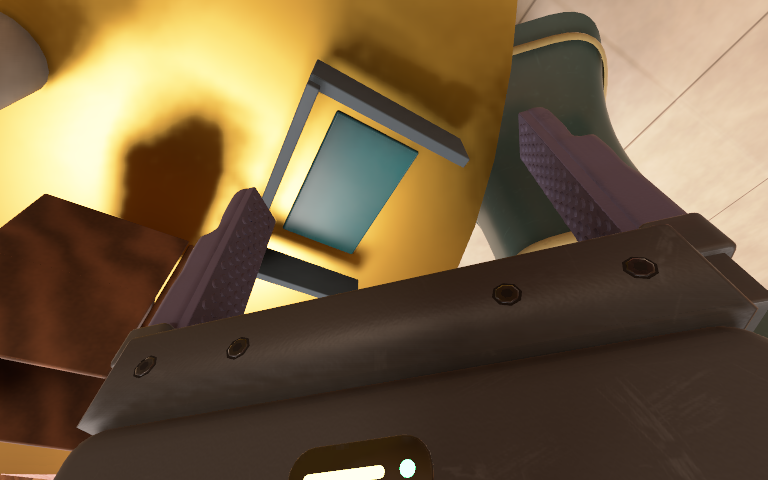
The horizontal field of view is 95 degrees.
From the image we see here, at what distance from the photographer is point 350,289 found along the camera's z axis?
360 mm

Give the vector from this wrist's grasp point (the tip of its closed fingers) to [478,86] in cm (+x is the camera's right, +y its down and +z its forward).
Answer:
(7.0, -8.6, 11.3)

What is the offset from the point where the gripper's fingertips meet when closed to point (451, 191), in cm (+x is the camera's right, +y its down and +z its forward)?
(6.1, -1.5, 17.2)

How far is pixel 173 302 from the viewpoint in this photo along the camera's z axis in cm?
10.5

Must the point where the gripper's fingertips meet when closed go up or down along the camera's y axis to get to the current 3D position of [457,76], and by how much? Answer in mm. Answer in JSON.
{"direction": "up", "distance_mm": 91}

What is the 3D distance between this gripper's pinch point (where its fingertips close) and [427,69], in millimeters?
144

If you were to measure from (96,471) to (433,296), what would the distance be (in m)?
0.06

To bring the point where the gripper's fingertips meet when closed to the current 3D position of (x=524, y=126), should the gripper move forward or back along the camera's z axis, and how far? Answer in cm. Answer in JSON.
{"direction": "back", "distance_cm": 2.1}

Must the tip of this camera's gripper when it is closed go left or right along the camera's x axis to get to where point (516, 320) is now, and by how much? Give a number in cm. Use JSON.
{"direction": "right", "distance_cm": 2.0}

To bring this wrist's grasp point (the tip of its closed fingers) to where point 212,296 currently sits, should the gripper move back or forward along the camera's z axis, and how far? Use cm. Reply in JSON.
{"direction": "back", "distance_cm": 4.1}

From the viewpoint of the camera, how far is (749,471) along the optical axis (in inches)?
1.37

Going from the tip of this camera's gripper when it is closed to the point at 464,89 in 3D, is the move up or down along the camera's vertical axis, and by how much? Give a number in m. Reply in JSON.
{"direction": "up", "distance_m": 0.084}

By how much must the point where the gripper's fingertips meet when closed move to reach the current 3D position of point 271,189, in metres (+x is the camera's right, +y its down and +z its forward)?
(-0.081, -0.007, 0.103)

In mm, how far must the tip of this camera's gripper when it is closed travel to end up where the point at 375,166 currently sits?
154

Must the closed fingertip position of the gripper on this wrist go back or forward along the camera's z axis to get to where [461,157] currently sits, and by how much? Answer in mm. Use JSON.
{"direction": "forward", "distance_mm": 99}

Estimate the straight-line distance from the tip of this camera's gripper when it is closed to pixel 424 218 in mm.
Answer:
195

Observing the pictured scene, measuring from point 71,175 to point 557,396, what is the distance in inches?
15.45

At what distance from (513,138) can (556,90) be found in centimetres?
12.8

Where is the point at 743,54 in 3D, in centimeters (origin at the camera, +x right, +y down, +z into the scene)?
(98.7, -50.9, 96.8)

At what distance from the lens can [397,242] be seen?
1.180 ft
